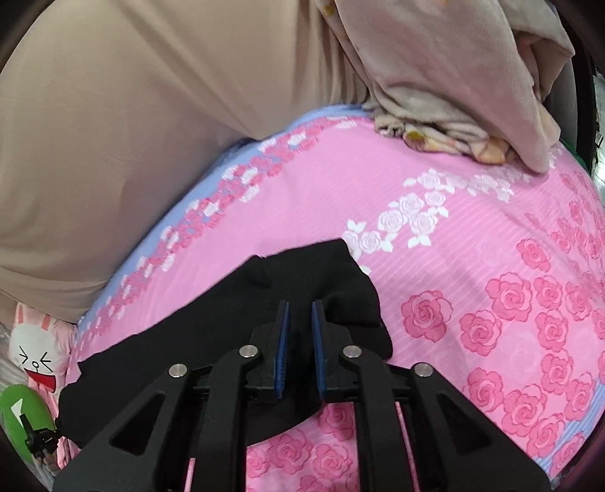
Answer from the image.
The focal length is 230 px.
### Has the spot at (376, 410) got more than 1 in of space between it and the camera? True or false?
true

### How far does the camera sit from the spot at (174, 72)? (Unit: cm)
The depth is 29.3 cm.

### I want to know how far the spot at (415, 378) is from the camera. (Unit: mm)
Looks like 60 mm.

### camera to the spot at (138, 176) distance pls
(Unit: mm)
It's 402 mm away.

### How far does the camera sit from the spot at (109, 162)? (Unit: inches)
13.1 in from the camera.

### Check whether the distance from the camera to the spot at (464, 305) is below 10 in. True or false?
true

